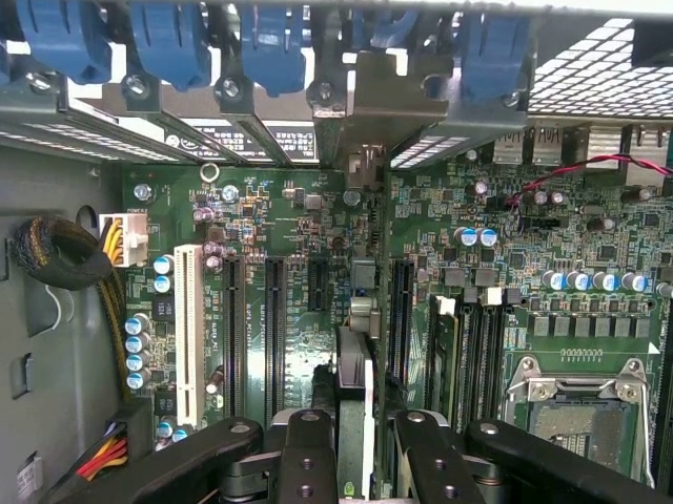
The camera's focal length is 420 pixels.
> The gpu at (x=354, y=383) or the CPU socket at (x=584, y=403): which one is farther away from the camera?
The CPU socket
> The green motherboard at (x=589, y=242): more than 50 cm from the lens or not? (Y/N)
N
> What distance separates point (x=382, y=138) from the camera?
11.7 cm
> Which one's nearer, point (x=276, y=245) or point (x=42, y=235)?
Point (x=42, y=235)
